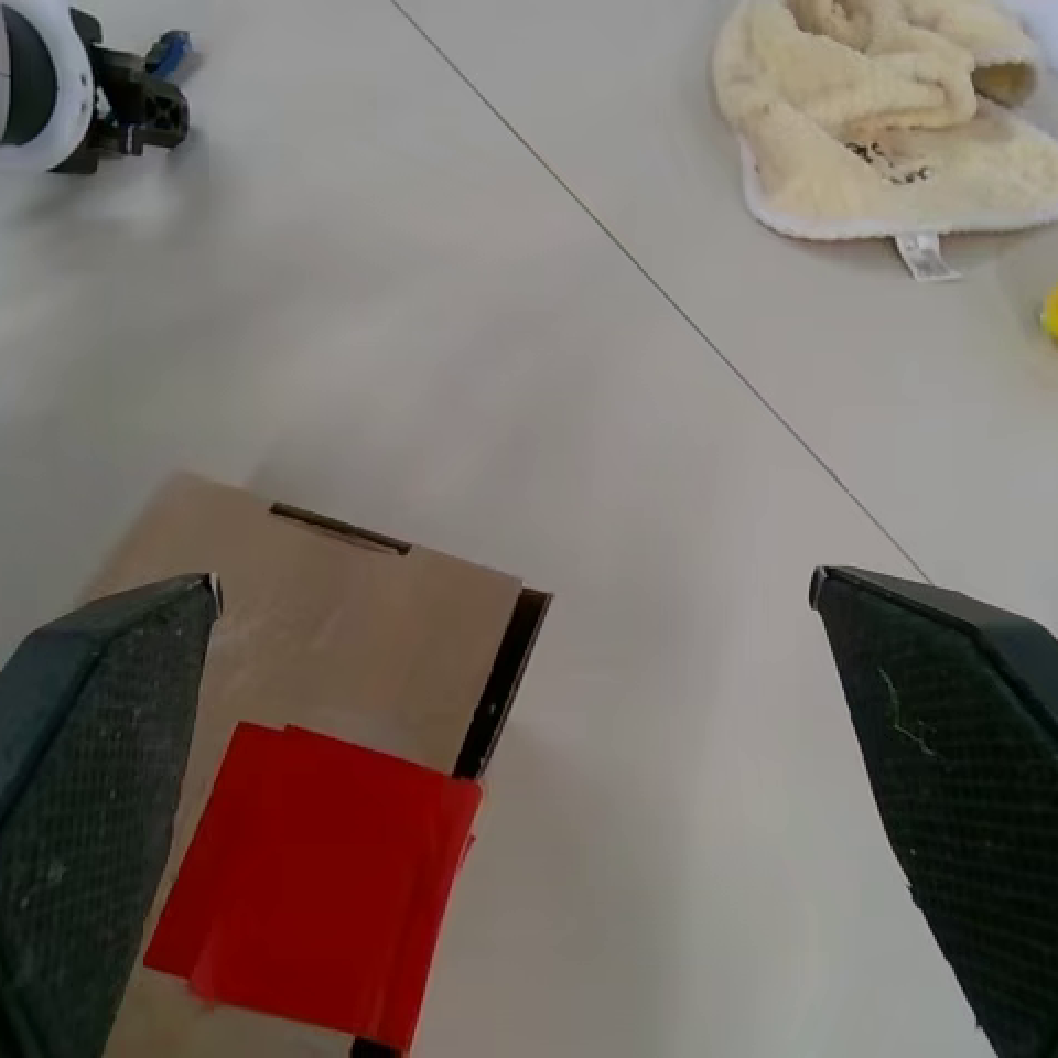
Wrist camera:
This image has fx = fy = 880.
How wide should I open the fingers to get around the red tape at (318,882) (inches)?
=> 1.7 in.
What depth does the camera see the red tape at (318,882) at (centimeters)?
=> 14.4 cm.
